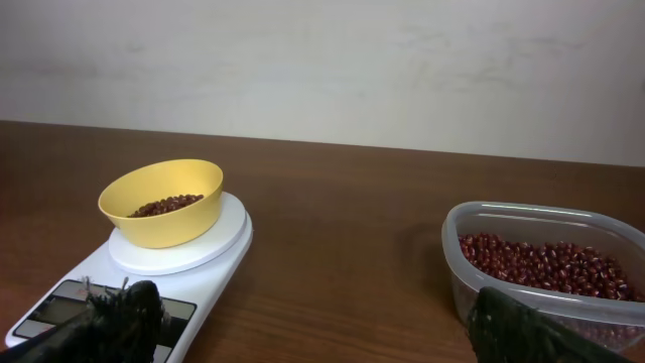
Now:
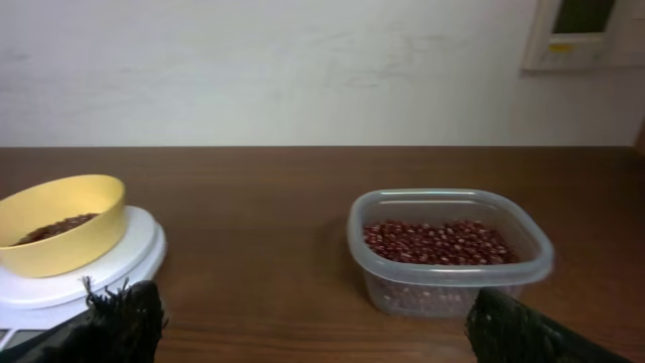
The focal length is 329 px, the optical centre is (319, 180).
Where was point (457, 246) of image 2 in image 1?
[562, 272]
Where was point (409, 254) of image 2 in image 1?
[505, 273]
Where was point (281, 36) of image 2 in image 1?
[372, 35]
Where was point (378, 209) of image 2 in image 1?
[473, 221]
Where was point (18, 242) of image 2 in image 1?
[133, 214]
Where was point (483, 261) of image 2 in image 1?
[596, 293]
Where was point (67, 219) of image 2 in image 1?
[170, 197]
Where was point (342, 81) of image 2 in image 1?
[430, 83]
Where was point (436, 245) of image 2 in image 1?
[537, 267]
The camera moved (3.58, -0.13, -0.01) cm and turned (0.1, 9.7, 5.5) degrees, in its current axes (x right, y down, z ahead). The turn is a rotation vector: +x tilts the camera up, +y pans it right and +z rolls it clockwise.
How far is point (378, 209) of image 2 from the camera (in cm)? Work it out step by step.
In image 1: (473, 221)
Lens distortion: small
Without the rotation = (473, 221) rotated by (-0.1, -9.7, -5.5) degrees = (413, 208)
Disparity in x = 413 − 378 = 35 px
Pixels from centre = 413 − 319 = 94 px
Depth = (focal length × move right − pixels from centre × move ahead) / disparity = (329 × 3.58 − 94 × (-0.01)) / 35 = (1177.82 − (-0.94)) / 35 = 1178.76 / 35 = 33.7 cm
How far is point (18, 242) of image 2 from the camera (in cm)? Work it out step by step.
In image 1: (133, 214)
Lens distortion: small
Without the rotation = (133, 214) rotated by (-0.1, -9.7, -5.5) degrees = (56, 241)
Disparity in x = 56 − 18 = 38 px
Pixels from centre = 56 − 319 = -263 px
Depth = (focal length × move right − pixels from centre × move ahead) / disparity = (329 × 3.58 − (-263) × (-0.01)) / 38 = (1177.82 − 2.63) / 38 = 1175.19 / 38 = 30.9 cm
